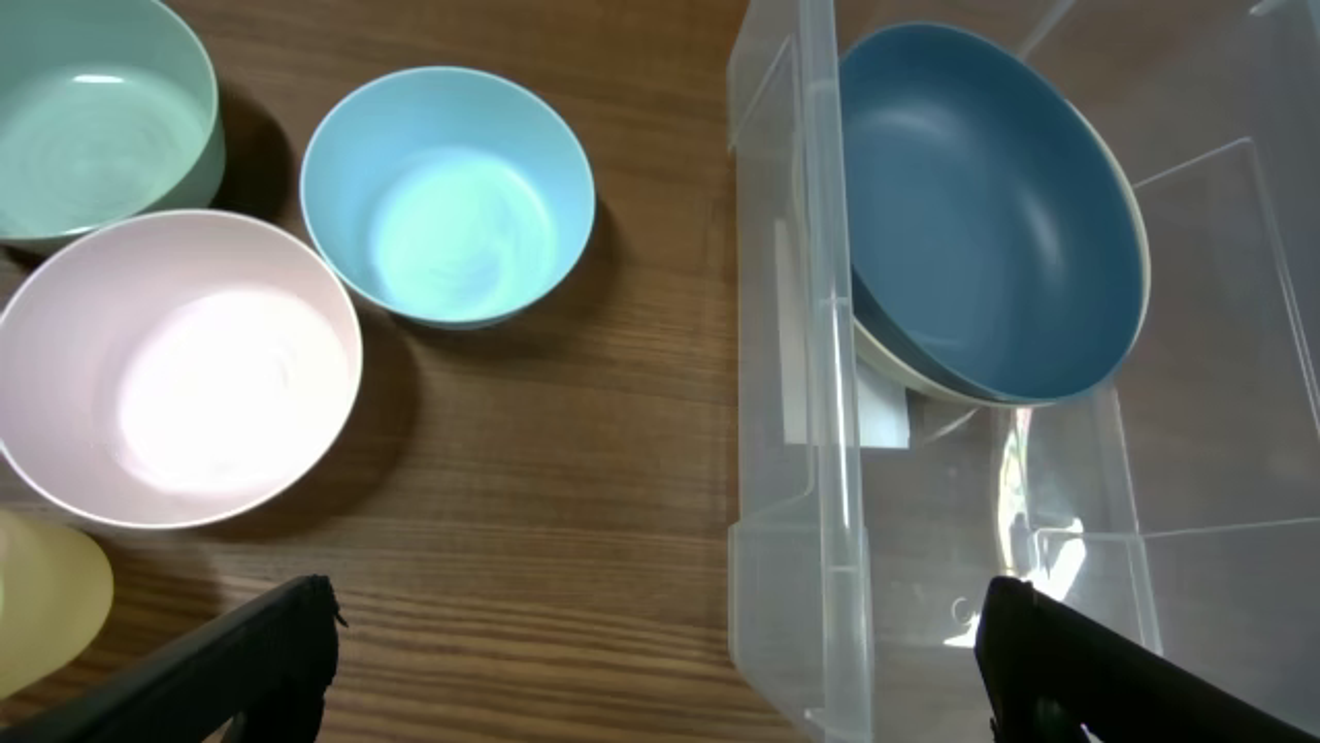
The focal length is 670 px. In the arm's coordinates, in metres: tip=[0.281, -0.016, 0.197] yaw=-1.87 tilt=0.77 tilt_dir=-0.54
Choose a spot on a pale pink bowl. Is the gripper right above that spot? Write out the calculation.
Pale pink bowl: at (180, 337)
Spot straight below the gripper: (547, 581)
Error right in the image ≈ -0.160 m
Error up in the image ≈ 0.095 m
Image right, in the arm's axes = (cos(yaw), sin(yaw)) = (cos(-1.87), sin(-1.87)) = (-0.295, -0.956)
Image up, in the arm's axes = (-sin(yaw), cos(yaw)) = (0.956, -0.295)
Move = error right × image right + error up × image up = -0.160 × (-0.295, -0.956) + 0.095 × (0.956, -0.295) = (0.138, 0.125) m
Goal = tip + move = (0.281, -0.016) + (0.138, 0.125) = (0.419, 0.109) m
Length of the move = √(0.138² + 0.125²) = 0.186 m
Lined up (within 0.02 m)? 0.186 ≥ 0.02, so no
